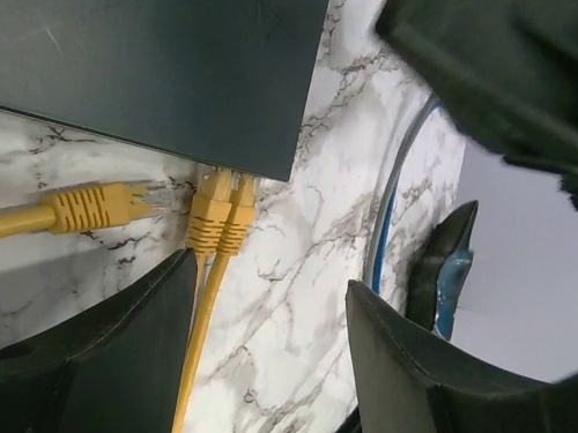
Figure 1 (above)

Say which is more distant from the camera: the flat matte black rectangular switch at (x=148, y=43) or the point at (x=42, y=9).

flat matte black rectangular switch at (x=148, y=43)

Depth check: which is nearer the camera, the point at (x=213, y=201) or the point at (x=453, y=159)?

point at (x=213, y=201)

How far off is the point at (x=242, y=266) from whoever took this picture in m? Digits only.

0.217

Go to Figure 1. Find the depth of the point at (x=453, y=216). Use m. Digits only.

0.534

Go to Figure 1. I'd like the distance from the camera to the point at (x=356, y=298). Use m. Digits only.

0.128

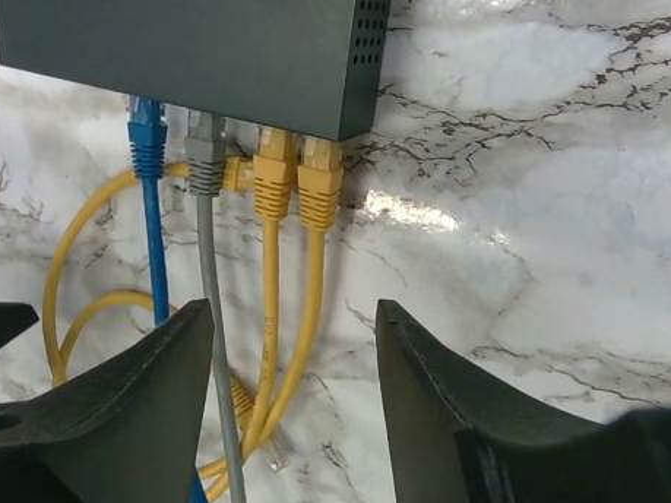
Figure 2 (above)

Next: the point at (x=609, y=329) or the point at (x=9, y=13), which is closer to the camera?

point at (x=609, y=329)

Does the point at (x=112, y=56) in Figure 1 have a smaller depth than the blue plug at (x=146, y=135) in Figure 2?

Yes

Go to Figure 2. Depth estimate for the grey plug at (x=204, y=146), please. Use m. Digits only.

0.202

